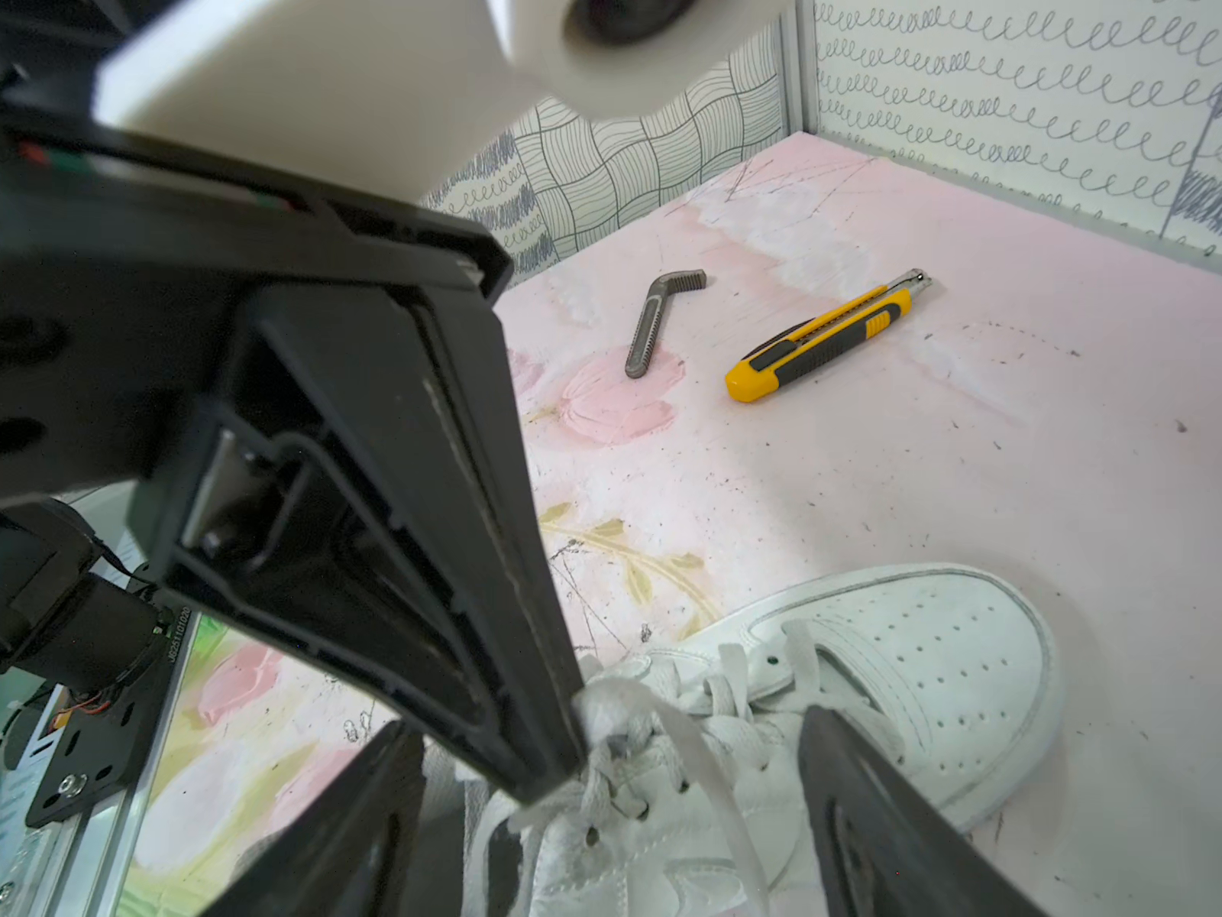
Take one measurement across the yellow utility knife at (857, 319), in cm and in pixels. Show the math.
Physical size ≈ 15.8 cm
Opposite edges: (728, 389), (930, 281)
Size in the image = √((930 − 728)² + (389 − 281)²) = 229 px
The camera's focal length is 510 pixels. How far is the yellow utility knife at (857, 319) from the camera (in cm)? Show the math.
Depth = focal length × physical size ÷ size in the image = 510 × 15.8 ÷ 229 = 35.2 cm
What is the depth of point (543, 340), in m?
0.494
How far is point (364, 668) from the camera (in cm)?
9.0
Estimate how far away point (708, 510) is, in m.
0.312
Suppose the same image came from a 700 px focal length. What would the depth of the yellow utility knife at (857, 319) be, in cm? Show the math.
Depth = focal length × physical size ÷ size in the image = 700 × 15.8 ÷ 229 = 48.3 cm
